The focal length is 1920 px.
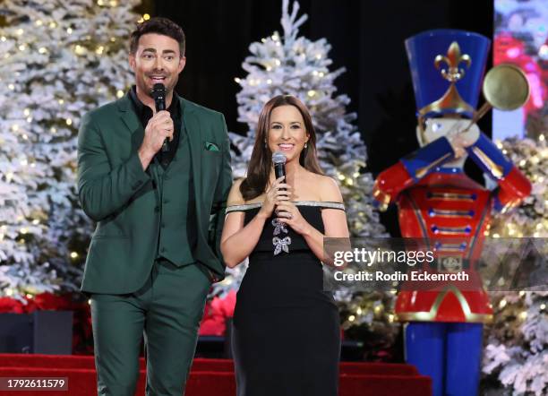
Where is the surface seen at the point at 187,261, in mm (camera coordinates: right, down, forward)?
(-280, 204, 6215)

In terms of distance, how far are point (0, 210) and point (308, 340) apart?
797cm

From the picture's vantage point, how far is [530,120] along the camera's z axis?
598 inches

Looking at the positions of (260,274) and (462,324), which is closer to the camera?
(260,274)

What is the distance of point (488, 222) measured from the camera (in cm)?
1266

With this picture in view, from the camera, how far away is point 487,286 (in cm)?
641

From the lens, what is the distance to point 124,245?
6230 mm

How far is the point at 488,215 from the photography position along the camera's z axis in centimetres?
1262

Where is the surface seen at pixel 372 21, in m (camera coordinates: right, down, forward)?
(0.84, -1.52, 16.48)

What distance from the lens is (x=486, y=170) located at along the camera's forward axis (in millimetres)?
12203

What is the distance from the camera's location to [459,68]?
12711mm

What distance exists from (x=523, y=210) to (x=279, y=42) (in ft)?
7.46

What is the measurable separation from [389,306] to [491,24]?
2736 mm

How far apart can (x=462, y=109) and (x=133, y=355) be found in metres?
6.80

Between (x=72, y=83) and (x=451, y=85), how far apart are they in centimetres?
399

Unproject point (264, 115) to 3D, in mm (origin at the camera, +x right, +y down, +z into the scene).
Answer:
(-33, -292, 6766)

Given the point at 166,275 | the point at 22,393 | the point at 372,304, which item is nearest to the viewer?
the point at 166,275

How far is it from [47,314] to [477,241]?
2919 millimetres

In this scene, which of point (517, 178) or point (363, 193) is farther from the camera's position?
point (363, 193)

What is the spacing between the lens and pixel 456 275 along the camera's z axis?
7.52m

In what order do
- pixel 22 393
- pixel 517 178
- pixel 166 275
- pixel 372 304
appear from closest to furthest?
pixel 166 275 < pixel 22 393 < pixel 517 178 < pixel 372 304

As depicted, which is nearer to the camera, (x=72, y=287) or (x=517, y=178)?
(x=517, y=178)

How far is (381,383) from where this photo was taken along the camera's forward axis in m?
11.2
